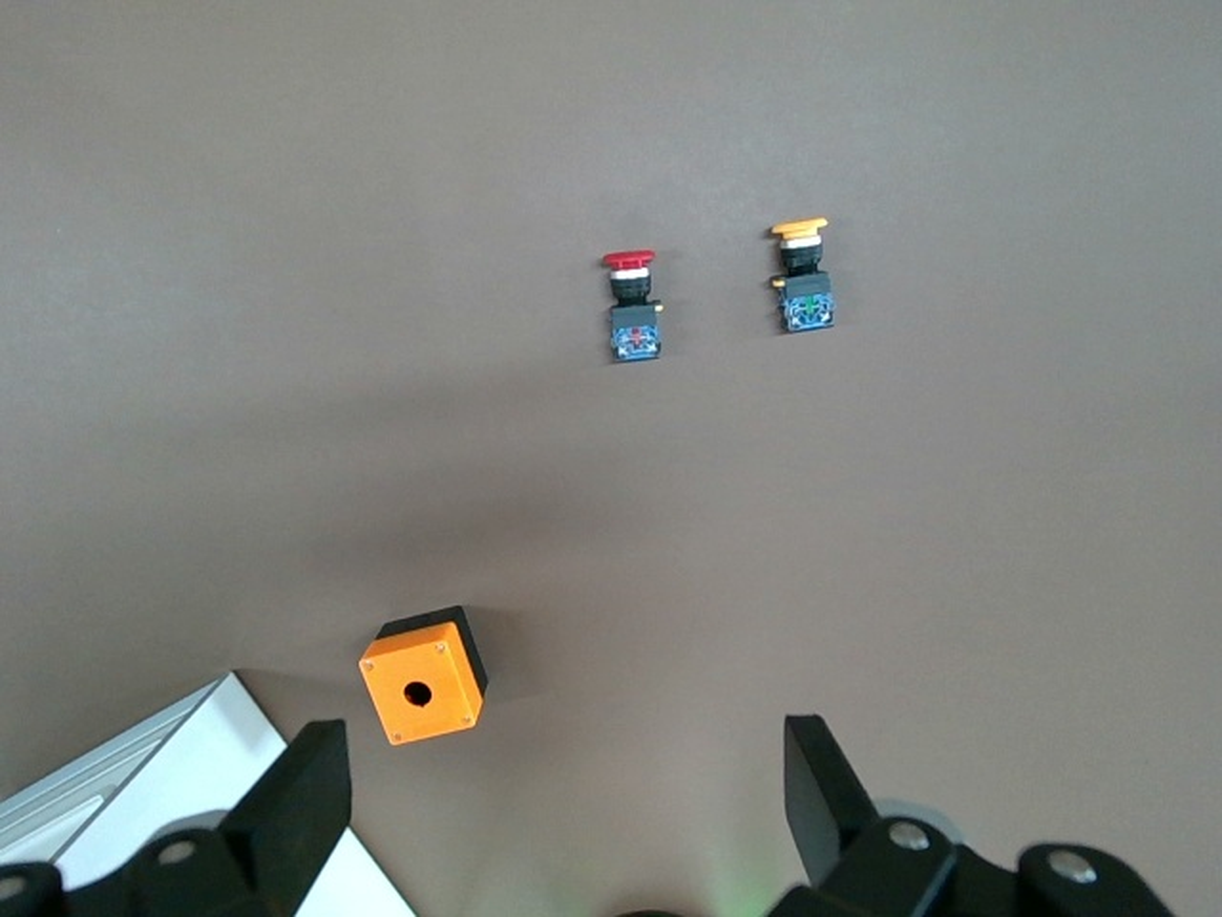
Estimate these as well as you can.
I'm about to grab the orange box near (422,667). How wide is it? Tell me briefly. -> It measures about 8.6 centimeters.
